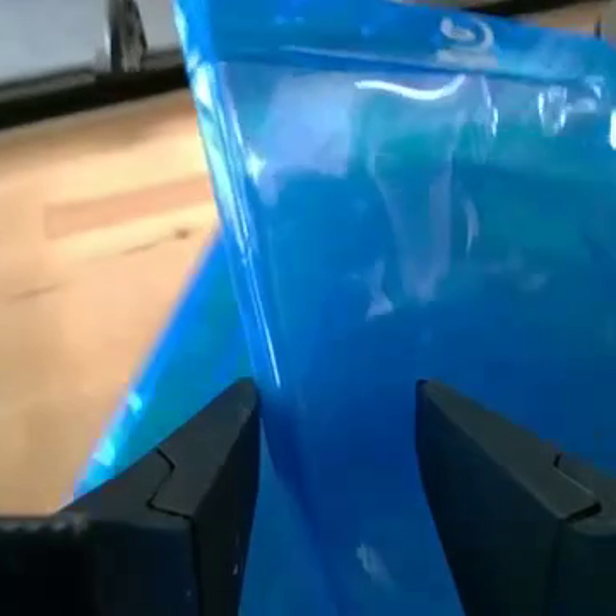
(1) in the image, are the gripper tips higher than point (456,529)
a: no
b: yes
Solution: b
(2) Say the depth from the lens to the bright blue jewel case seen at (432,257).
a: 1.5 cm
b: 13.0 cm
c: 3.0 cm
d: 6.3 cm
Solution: b
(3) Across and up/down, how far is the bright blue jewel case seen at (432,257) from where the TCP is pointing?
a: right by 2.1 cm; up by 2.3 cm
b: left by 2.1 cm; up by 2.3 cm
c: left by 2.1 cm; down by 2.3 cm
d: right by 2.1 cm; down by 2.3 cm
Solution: a
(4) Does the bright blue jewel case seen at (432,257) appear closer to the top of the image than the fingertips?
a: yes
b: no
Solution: a
